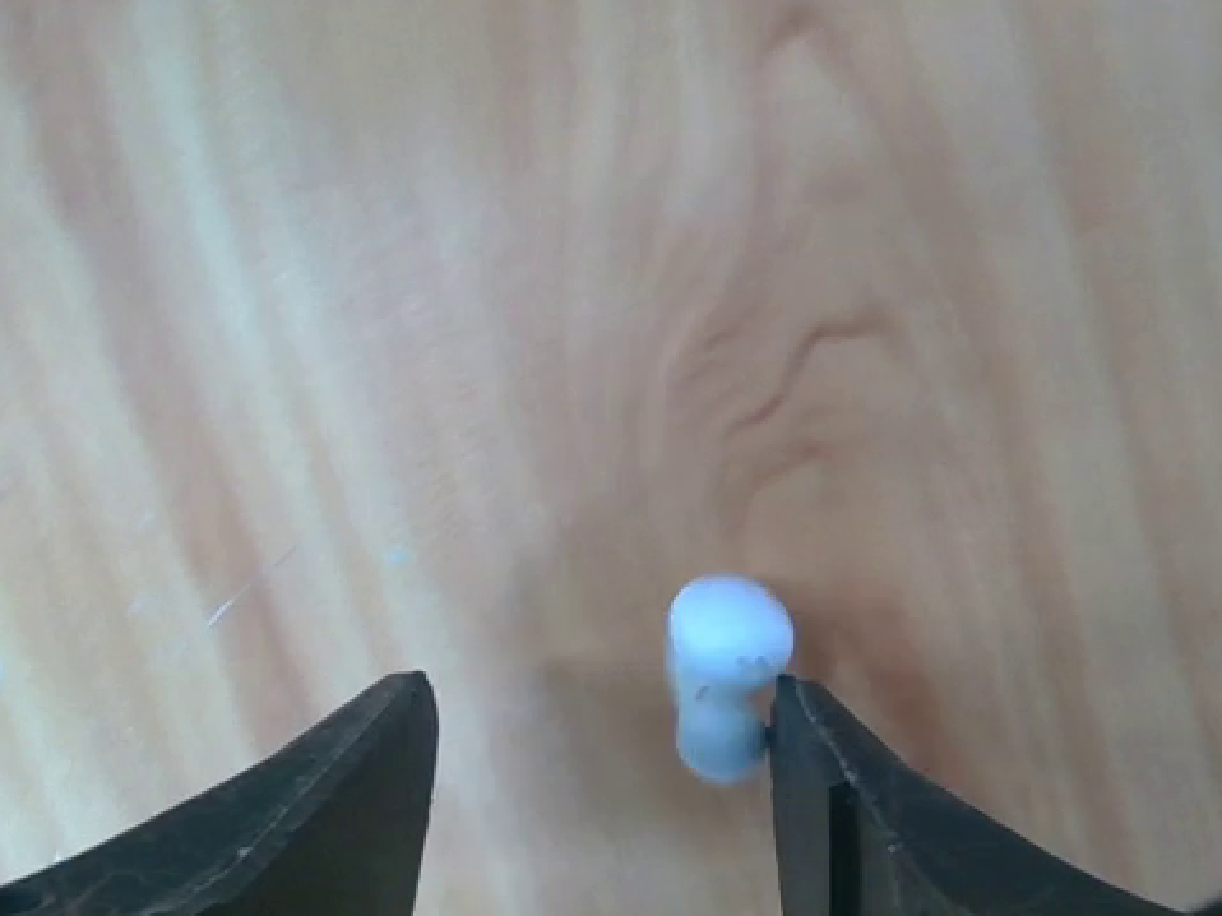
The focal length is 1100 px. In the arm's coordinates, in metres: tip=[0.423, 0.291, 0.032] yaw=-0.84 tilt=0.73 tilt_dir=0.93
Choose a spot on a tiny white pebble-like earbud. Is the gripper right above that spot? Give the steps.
Tiny white pebble-like earbud: pixel (728, 623)
Spot straight below the gripper: (614, 678)
Gap right in the image ≈ 0.019 m
Gap up in the image ≈ 0.010 m
Image right, in the arm's axes = (cos(yaw), sin(yaw)) = (cos(-0.84), sin(-0.84)) = (0.667, -0.745)
Image up, in the arm's axes = (-sin(yaw), cos(yaw)) = (0.745, 0.667)
Move = gap right × image right + gap up × image up = 0.019 × (0.667, -0.745) + 0.010 × (0.745, 0.667) = (0.020, -0.007) m
Goal = tip + move = (0.423, 0.291) + (0.020, -0.007) = (0.443, 0.284) m
Distance to move = √(0.020² + (-0.007)²) = 0.021 m
Lined up (within 0.02 m)? 0.021 ≥ 0.02, so no
